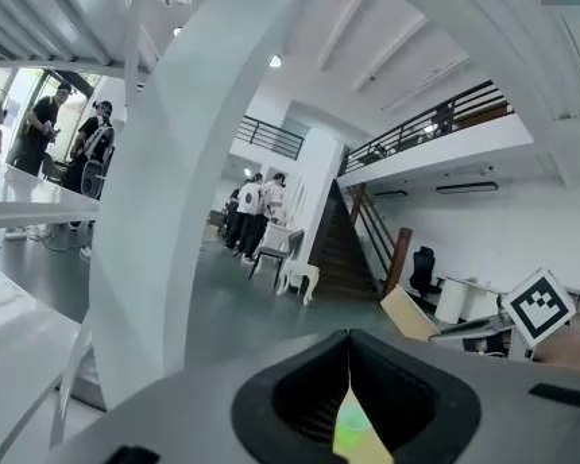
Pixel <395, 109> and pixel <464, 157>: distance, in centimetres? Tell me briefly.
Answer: The distance separating pixel <395, 109> and pixel <464, 157> is roughly 506.6 cm.
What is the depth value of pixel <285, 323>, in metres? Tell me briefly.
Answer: The distance from the camera to pixel <285, 323> is 1.723 m.
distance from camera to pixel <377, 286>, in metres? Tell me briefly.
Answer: From the viewpoint of this photo, pixel <377, 286> is 3.173 m away.
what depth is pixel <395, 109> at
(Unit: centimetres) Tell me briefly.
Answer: Relative to the camera, pixel <395, 109> sits at a depth of 562.6 cm.
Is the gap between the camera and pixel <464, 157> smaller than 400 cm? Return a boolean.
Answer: true
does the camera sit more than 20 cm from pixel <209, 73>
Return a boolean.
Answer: true
